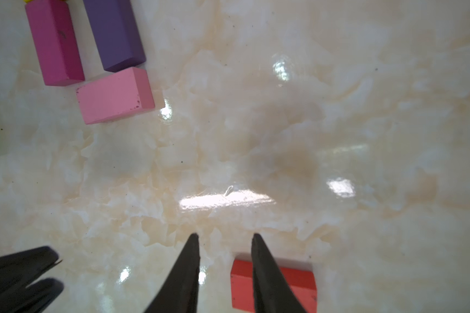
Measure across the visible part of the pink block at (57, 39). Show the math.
Physical size ~ 3.4 cm
Opposite edges: (35, 45), (74, 35)
Apparent size = sqrt((74 - 35)**2 + (45 - 35)**2) = 40 px
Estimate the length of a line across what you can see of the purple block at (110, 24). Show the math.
Physical size ~ 3.2 cm
Opposite edges: (92, 30), (134, 17)
Apparent size = sqrt((134 - 92)**2 + (30 - 17)**2) = 44 px
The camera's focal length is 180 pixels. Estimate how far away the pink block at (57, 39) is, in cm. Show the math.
Depth = focal length * physical size / apparent size = 180 * 3.4 / 40 = 15.3 cm
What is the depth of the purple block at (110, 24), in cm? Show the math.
Depth = focal length * physical size / apparent size = 180 * 3.2 / 44 = 13.1 cm
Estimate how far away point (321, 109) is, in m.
0.120
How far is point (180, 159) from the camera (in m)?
0.154
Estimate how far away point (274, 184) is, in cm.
13.6
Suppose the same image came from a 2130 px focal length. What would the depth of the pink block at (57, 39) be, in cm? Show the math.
Depth = focal length * physical size / apparent size = 2130 * 3.4 / 40 = 181.1 cm
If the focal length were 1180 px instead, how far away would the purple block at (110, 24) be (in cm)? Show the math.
Depth = focal length * physical size / apparent size = 1180 * 3.2 / 44 = 85.8 cm
